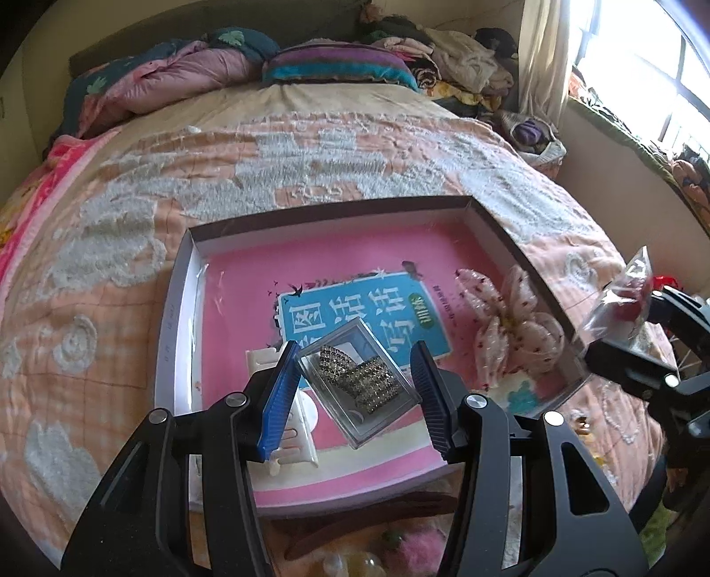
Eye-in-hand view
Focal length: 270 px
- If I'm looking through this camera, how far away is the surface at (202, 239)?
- 22.6 centimetres
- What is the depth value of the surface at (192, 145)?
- 39.4 centimetres
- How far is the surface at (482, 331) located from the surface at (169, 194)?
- 39.8 centimetres
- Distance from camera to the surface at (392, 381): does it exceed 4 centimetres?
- yes
